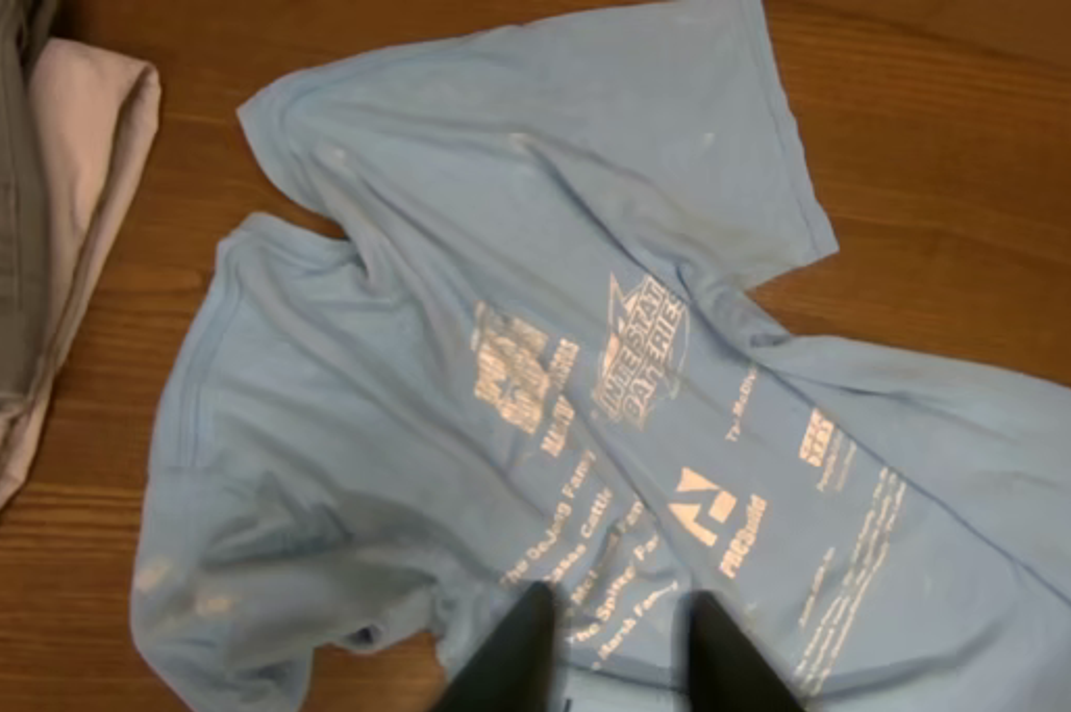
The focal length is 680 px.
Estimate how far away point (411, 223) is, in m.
0.407
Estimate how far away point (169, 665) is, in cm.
35.2
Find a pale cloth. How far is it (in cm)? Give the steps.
Pixel: (92, 86)
Opposite edges: (17, 488), (104, 51)
Size in the image = sqrt((104 - 17)**2 + (488 - 51)**2) = 446 px
Real size ~ 22.8 cm
Distance from the camera = focal length * real size / size in the image = 680 * 22.8 / 446 = 34.8 cm
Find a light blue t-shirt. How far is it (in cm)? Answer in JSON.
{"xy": [494, 402], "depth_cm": 40.7}
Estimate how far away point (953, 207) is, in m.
0.508
